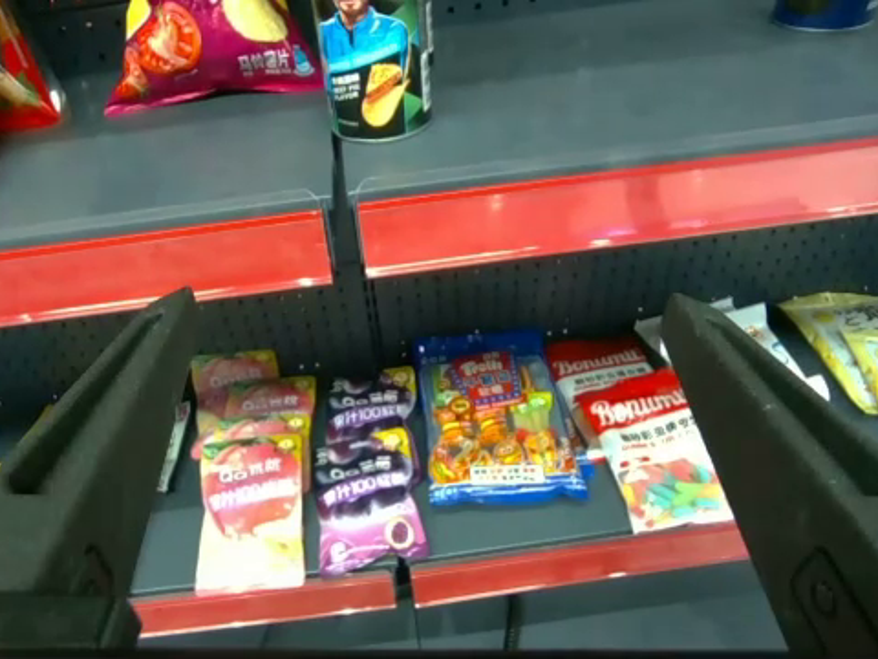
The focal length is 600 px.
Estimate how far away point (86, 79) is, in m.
0.536
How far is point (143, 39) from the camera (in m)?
0.444
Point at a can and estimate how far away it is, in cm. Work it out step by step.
Pixel: (375, 33)
Opposite edges: (324, 71), (430, 71)
Apparent size = 430 - 324 = 106 px
True size ~ 6.5 cm
Depth = focal length * true size / apparent size = 600 * 6.5 / 106 = 36.8 cm
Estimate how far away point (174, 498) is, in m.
0.687
